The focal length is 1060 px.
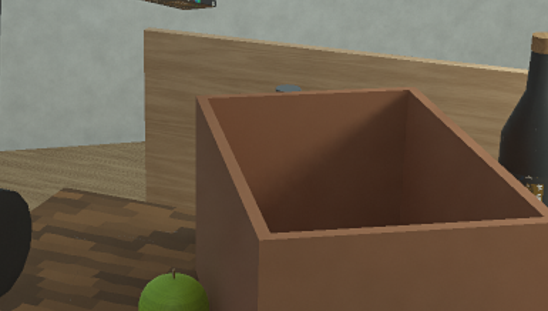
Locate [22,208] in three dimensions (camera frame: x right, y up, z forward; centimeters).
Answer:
(-22.6, -4.8, 94.6)

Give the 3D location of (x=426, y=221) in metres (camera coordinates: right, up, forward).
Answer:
(0.171, -0.074, 1.213)

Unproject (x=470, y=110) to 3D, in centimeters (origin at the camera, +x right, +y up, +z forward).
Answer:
(28.6, 6.6, 156.7)

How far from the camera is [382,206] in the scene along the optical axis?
129.3 cm

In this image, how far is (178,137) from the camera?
1749 millimetres

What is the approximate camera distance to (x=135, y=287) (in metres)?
1.239

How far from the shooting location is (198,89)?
1706mm

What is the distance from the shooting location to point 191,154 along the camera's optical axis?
1.751 m

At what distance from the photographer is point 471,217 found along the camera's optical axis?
1.079 metres

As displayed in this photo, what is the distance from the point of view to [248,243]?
35.87 inches

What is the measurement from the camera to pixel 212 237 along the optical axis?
1.125m

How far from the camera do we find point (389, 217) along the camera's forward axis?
4.267 feet
